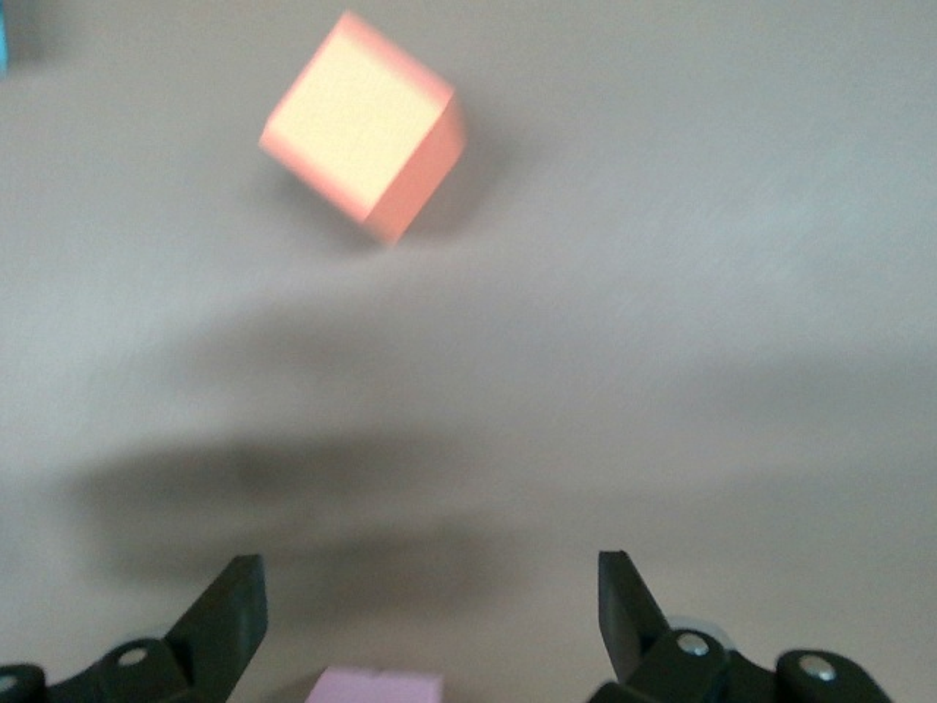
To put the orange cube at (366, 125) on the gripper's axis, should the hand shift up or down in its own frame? Up.
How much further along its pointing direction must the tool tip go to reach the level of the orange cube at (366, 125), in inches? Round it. 3 in.
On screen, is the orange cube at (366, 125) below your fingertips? No.
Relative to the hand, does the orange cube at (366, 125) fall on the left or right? Left.
